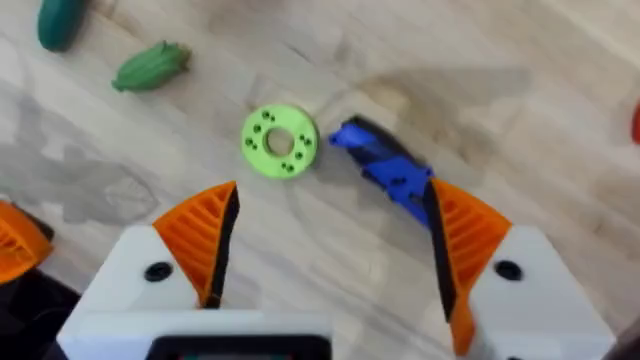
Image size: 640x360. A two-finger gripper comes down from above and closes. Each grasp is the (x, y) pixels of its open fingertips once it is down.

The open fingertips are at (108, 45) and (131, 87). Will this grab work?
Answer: No

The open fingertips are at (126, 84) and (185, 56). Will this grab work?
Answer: No

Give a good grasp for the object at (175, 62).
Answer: [[142, 48], [167, 91]]

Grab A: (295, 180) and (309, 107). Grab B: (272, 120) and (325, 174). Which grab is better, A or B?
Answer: A

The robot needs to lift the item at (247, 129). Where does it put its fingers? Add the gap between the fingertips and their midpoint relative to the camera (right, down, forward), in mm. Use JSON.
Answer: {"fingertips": [[283, 142], [305, 177]], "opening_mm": 50, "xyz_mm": [-36, -17, 441]}

